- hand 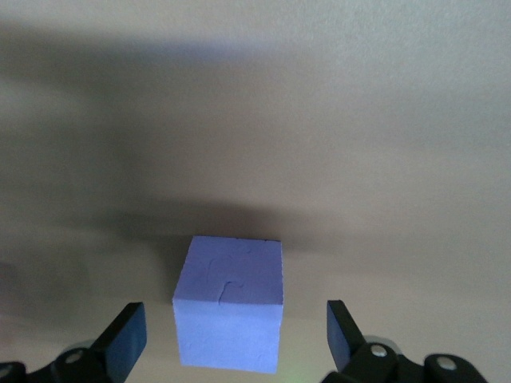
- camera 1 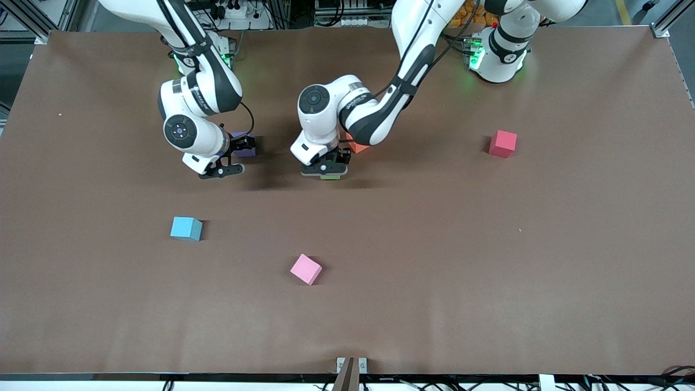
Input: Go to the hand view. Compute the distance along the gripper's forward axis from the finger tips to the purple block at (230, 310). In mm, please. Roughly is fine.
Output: 5 millimetres
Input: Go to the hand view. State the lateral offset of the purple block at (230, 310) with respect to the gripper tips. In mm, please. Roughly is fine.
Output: left by 4 millimetres
